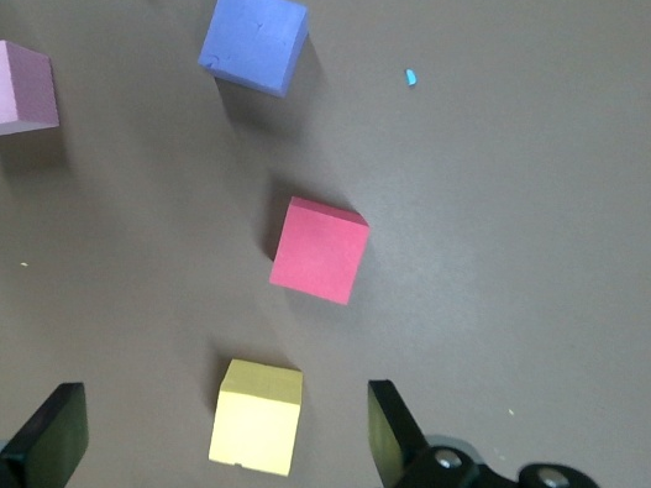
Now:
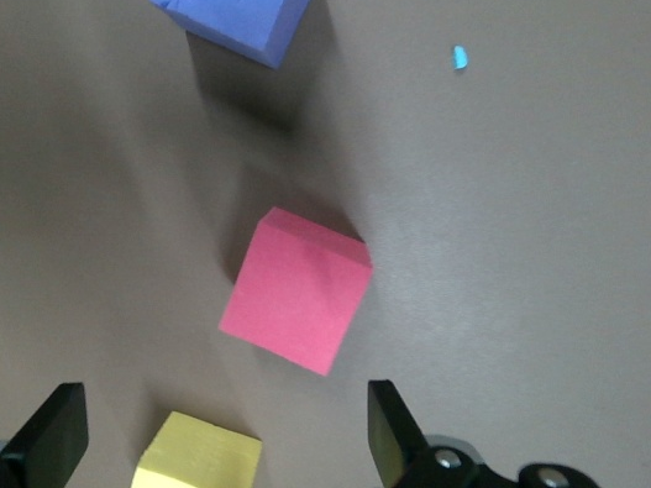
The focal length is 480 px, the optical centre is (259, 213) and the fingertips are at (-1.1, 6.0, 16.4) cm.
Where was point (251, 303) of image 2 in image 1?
[289, 261]
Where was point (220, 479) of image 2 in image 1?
[279, 394]
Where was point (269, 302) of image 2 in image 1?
[302, 259]
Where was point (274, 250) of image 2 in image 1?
[301, 224]
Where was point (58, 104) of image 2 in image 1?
[122, 140]
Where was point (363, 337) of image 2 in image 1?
[367, 283]
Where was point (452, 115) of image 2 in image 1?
[410, 117]
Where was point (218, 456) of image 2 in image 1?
[273, 381]
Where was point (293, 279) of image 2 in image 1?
[316, 241]
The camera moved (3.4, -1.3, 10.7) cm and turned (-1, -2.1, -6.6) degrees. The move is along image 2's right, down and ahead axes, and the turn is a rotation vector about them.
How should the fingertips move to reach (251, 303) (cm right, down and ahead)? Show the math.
Same point in image 1: (289, 261)
Lens distortion: small
Without the rotation = (289, 261) rotated by (1, 2.1, 6.6) degrees = (301, 257)
Parallax in x = 301 - 251 = 50 px
Pixels from centre = 301 - 259 = 42 px
Depth = (focal length * move right - pixels from centre * move ahead) / parallax = (480 * 3.4 - 42 * 10.7) / 50 = (1632 - 449.4) / 50 = 1182.6 / 50 = 23.7 cm
Right of the camera = (x - centre x) * depth / focal length = (251 - 259) * 23.7 / 480 = -0.4 cm
Down from the camera = (y - centre y) * depth / focal length = (303 - 213) * 23.7 / 480 = 4.4 cm
Offset = (right, down, depth) - fingertips = (-0.4, 4.4, 23.7) - (-1.1, 6.0, 16.4) = (0.7, -1.6, 7.3) cm
Is that point where the fingertips would close? no
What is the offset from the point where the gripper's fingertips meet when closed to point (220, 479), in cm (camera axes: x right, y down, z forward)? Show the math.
Same point in image 1: (279, 394)
Lens distortion: small
Without the rotation = (279, 394) rotated by (1, 2.1, 6.6) degrees = (276, 387)
Parallax in y = 387 - 479 = -92 px
Pixels from centre = 387 - 213 = 174 px
Depth = (focal length * move down - pixels from centre * move ahead) / parallax = (480 * (-1.3) - 174 * 10.7) / (-92) = (-624 - 1861.8) / (-92) = -2485.8 / (-92) = 27.0 cm
Right of the camera ~ -2.2 cm
Down from the camera ~ 15.2 cm
Offset = (right, down, depth) - fingertips = (-2.2, 15.2, 27.0) - (-1.1, 6.0, 16.4) = (-1.1, 9.2, 10.6) cm
Is that point where the fingertips would close? no
